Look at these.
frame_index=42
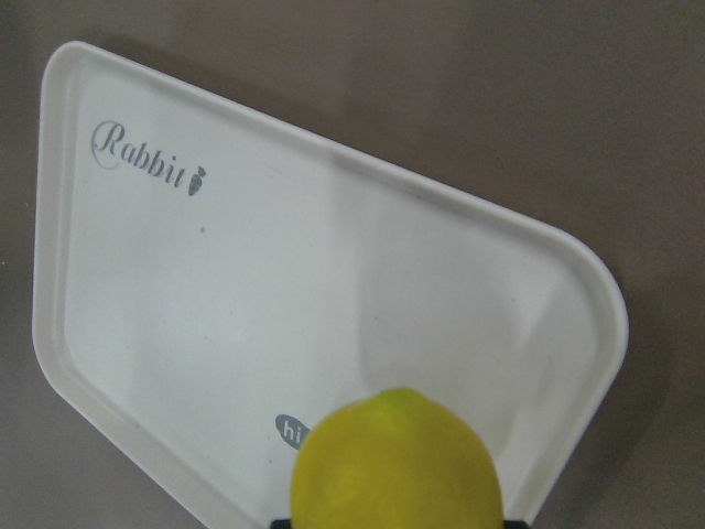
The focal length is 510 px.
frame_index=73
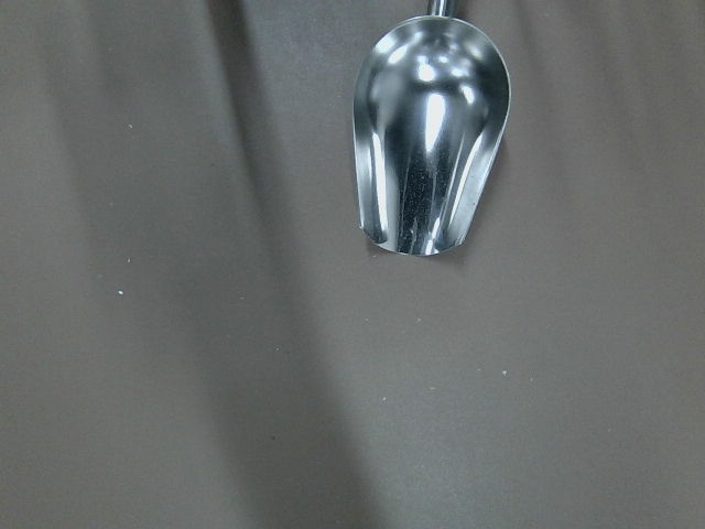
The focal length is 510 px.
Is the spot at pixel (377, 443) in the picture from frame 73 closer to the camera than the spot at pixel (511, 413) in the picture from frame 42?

No.

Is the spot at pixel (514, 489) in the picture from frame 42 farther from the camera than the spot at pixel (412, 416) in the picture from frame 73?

No.

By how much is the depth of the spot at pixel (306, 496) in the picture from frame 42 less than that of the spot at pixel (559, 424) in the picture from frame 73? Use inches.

8.4 inches.

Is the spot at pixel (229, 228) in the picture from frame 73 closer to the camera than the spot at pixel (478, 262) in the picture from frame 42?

No.

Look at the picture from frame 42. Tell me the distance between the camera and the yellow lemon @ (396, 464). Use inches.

5.1 inches.

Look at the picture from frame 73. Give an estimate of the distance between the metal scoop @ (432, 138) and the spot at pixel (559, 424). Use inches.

8.4 inches.

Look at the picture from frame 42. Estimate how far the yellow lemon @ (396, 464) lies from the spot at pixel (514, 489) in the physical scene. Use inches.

3.3 inches.

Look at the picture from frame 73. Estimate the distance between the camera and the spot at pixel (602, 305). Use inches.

13.7 inches.

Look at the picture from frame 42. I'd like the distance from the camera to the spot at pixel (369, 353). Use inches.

8.4 inches.

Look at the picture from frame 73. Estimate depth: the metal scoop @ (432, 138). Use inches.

12.8 inches.

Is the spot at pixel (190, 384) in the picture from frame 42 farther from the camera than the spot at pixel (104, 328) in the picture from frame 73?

No.

